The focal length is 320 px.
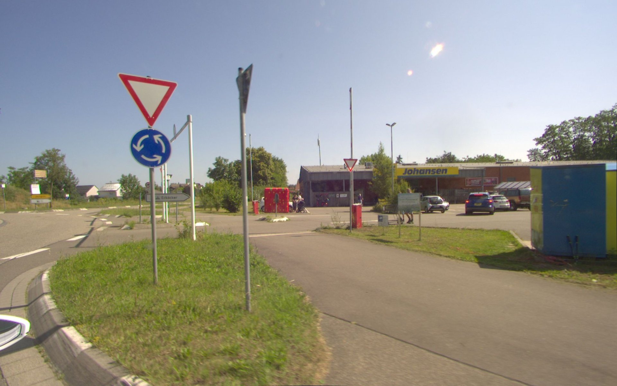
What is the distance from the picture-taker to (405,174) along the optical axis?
42370mm

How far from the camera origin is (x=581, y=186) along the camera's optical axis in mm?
7068

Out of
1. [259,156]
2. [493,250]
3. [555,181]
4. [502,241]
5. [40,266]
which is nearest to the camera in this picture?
[40,266]

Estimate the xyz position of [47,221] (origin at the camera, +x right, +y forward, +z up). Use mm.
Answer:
(-14358, 17294, -1186)

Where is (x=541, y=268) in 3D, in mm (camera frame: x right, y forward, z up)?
(5011, 6779, -1435)

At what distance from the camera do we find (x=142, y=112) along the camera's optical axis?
482 centimetres

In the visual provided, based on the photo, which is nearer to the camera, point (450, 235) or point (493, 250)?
point (493, 250)

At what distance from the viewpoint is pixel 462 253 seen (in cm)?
852

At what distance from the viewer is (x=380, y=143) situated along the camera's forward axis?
108 ft

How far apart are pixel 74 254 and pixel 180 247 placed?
2375 millimetres

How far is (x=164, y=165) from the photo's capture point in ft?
16.6

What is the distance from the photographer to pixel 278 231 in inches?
535

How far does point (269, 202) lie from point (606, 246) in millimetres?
23401

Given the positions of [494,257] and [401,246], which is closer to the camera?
[494,257]

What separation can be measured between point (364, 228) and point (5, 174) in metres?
70.3

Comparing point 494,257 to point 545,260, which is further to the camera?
point 494,257

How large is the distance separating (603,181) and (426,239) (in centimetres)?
487

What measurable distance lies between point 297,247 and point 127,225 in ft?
29.6

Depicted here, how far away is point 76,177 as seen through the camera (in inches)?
2204

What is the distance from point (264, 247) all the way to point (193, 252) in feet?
7.09

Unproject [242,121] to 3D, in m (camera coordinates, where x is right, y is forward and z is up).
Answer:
(-0.82, 3.89, 0.91)

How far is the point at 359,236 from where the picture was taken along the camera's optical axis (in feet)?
38.9

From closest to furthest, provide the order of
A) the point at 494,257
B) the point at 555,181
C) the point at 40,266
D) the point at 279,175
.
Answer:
1. the point at 40,266
2. the point at 555,181
3. the point at 494,257
4. the point at 279,175
